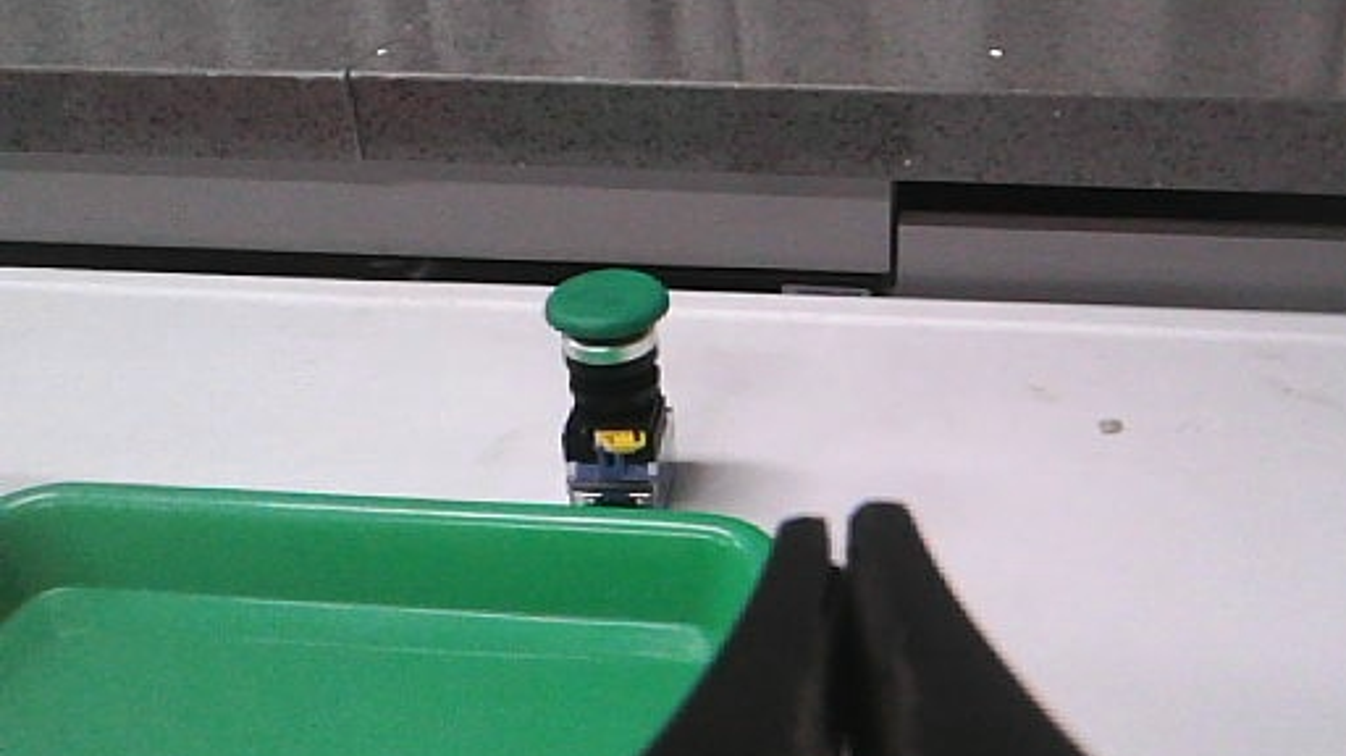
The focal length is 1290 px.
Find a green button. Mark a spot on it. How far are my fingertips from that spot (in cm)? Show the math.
Where the fingertips would meet: pixel (864, 610), depth ≈ 11.7 cm
Green button: pixel (604, 305), depth ≈ 39.6 cm
Ahead = object depth − fingertip depth = 39.6 − 11.7 = 27.9 cm
Right of the fingertips ≈ -7.3 cm
Down from the fingertips ≈ -1.7 cm
Distance = √(ahead² + right² + down²) = √(27.9² + (-7.3)² + (-1.7)²) = 28.9 cm
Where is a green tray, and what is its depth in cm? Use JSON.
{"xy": [282, 704], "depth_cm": 35.0}
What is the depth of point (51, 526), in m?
0.39
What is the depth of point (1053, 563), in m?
0.40
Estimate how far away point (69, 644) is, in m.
0.37
